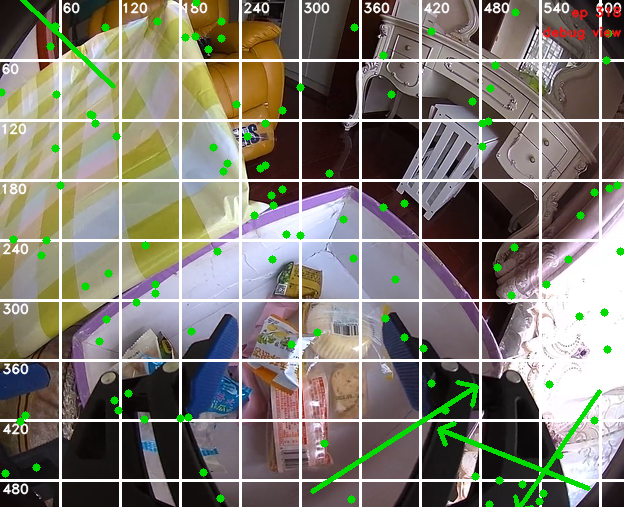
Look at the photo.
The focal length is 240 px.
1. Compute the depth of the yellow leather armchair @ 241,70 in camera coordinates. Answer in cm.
69.7 cm
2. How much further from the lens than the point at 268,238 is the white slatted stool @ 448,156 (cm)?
56.7 cm
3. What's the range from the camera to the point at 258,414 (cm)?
19.7 cm
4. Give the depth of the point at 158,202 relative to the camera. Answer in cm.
15.6 cm
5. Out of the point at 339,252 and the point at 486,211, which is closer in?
the point at 339,252
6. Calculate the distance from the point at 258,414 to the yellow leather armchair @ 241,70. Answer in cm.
103.2 cm
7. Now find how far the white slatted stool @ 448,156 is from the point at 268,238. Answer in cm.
90.5 cm
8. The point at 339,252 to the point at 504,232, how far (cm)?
147.3 cm
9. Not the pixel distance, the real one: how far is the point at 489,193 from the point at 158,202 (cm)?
167.8 cm
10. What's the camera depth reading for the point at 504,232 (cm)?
115.4 cm
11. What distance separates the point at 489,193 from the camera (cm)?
119.3 cm
